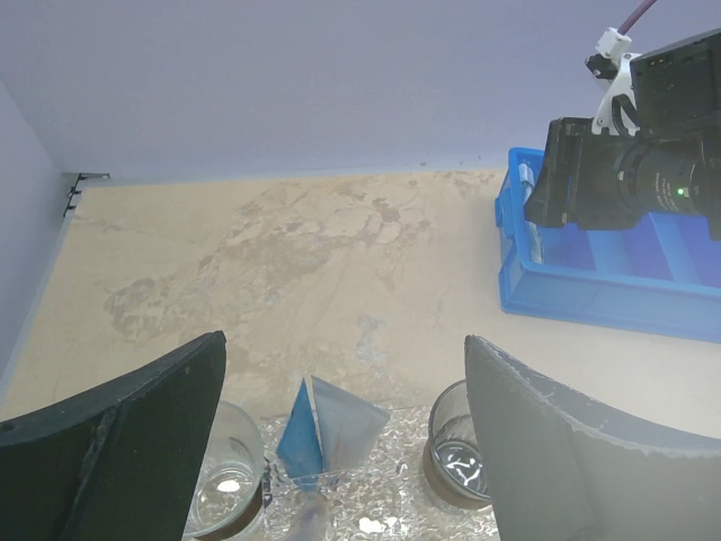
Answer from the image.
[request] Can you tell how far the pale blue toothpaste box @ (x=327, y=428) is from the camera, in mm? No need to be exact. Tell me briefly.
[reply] I'd say 275 millimetres.
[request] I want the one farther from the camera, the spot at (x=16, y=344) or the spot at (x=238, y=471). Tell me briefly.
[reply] I think the spot at (x=16, y=344).
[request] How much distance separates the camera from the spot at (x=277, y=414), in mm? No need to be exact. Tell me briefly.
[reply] The spot at (x=277, y=414) sits about 411 millimetres away.
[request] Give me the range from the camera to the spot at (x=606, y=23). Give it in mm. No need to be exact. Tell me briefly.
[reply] 544 millimetres or so.
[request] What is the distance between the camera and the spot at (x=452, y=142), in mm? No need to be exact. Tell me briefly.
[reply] I'd say 654 millimetres.
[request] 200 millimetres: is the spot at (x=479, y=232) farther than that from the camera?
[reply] yes
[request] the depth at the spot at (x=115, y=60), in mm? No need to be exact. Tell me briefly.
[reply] Roughly 502 millimetres from the viewpoint.
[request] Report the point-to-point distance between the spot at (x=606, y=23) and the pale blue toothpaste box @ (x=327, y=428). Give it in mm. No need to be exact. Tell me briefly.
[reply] Roughly 590 millimetres in a straight line.
